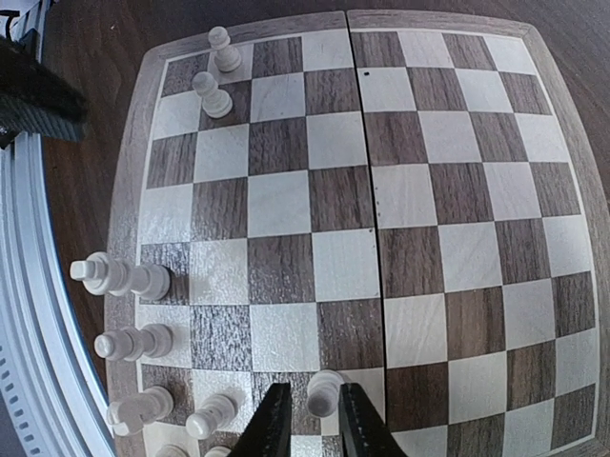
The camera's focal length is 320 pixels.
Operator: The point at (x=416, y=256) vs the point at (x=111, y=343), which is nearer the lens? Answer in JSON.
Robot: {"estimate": "point at (x=111, y=343)"}
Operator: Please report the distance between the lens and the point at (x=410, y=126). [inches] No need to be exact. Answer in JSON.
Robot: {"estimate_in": 6}
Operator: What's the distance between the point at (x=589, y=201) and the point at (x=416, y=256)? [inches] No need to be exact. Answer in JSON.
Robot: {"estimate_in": 4}
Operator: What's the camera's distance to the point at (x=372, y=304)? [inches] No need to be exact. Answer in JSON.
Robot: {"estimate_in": 5}
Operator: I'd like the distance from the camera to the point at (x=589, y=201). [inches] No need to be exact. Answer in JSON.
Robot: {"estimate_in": 5}
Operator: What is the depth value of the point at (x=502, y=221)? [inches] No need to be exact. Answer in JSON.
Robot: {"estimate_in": 5}
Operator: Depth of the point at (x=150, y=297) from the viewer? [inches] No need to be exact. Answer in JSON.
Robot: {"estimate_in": 5}
